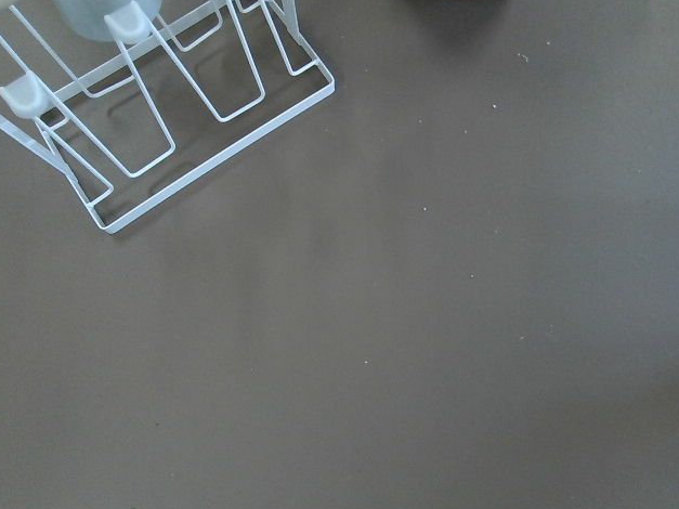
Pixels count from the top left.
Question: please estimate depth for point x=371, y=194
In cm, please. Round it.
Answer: About 42 cm.

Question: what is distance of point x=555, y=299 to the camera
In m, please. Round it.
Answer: Depth: 0.40 m.

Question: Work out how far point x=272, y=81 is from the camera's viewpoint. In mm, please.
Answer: I'd say 440 mm.

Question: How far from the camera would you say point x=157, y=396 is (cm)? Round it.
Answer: Approximately 39 cm.

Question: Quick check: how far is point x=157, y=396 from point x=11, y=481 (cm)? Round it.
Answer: roughly 12 cm

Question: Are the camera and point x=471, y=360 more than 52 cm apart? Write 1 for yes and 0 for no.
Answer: 0

